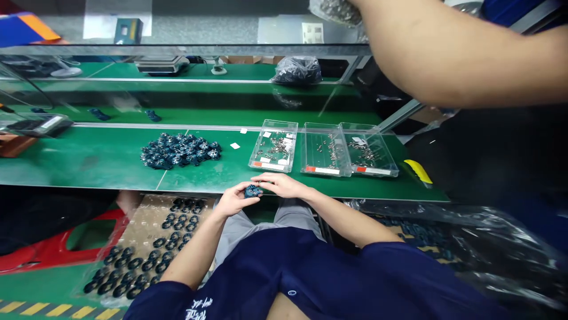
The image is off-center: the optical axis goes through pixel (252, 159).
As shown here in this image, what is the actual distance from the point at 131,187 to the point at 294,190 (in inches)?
22.73

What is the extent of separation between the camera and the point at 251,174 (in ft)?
1.76

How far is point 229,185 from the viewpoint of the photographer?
511 millimetres

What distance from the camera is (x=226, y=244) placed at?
498mm

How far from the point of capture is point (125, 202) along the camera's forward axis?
86.8 cm

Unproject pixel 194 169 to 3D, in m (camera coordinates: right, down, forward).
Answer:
(-0.232, 0.056, 0.560)

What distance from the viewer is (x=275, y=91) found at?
3.474ft

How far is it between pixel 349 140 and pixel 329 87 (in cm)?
67.7

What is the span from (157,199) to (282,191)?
2.808 feet

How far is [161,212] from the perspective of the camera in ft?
2.62

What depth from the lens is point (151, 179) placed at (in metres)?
0.54

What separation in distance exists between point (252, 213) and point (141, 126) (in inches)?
41.74

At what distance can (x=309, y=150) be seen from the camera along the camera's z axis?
2.023 feet

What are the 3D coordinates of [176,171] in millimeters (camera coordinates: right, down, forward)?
(-302, 67, 558)

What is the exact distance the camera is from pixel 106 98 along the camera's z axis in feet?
5.16

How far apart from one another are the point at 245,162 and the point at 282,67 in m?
0.88

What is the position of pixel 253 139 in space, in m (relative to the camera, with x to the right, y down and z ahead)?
(0.004, -0.119, 0.656)
